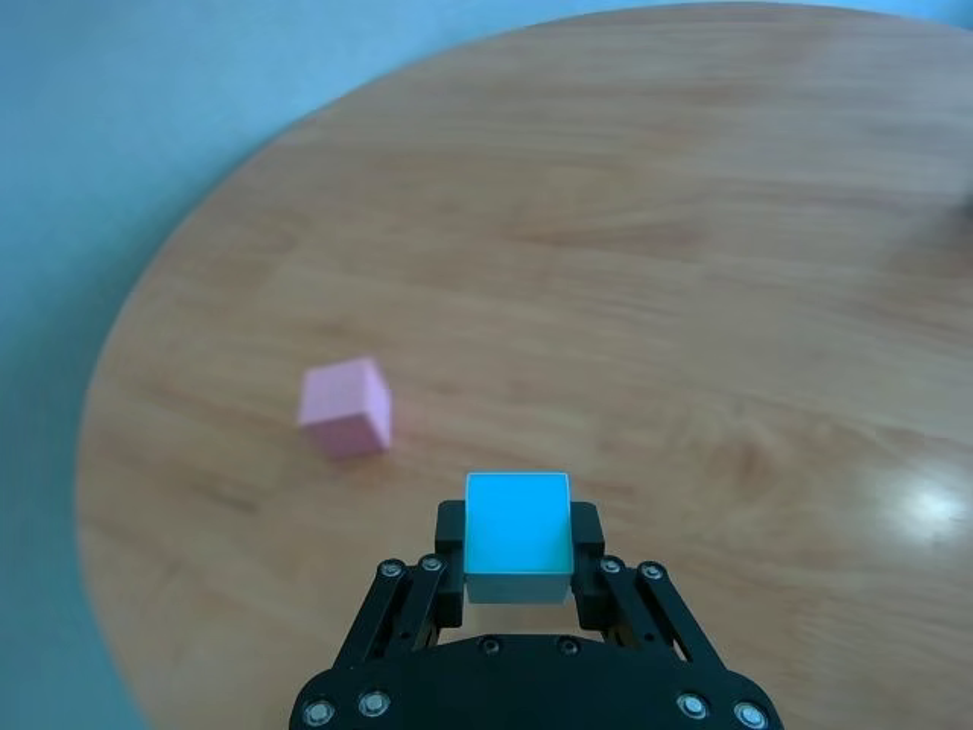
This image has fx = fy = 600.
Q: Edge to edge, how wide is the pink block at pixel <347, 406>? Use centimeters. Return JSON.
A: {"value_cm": 4}
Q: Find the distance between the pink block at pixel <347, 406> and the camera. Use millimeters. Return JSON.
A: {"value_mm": 248}
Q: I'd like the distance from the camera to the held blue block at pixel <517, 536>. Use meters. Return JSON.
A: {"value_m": 0.16}
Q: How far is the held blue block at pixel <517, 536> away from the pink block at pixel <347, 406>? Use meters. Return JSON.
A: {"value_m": 0.11}
